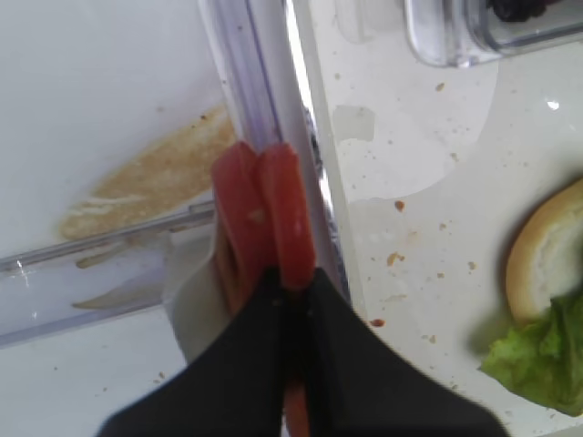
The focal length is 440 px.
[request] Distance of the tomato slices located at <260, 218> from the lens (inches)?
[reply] 4.6
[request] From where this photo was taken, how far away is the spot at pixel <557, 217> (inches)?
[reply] 6.5
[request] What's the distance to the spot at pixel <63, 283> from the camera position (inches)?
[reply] 6.6
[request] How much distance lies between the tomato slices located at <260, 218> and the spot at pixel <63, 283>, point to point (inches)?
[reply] 3.8
